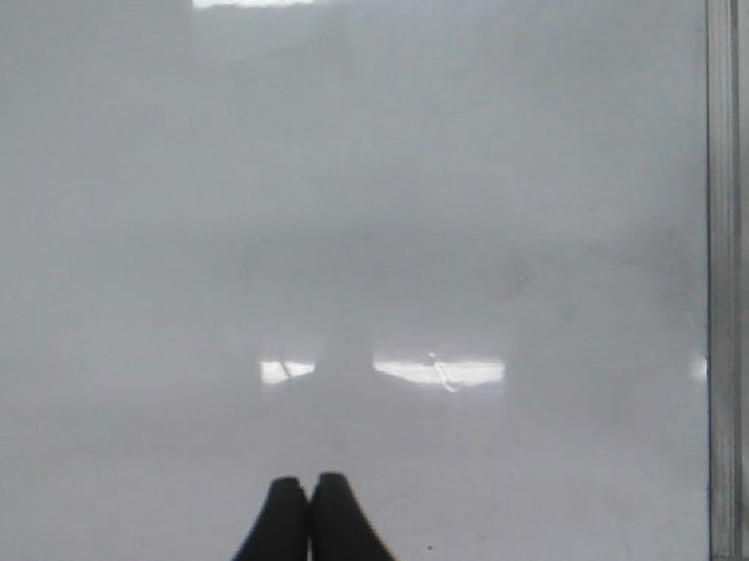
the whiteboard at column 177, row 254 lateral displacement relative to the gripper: 6 centimeters left.
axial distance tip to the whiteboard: 20 centimeters.
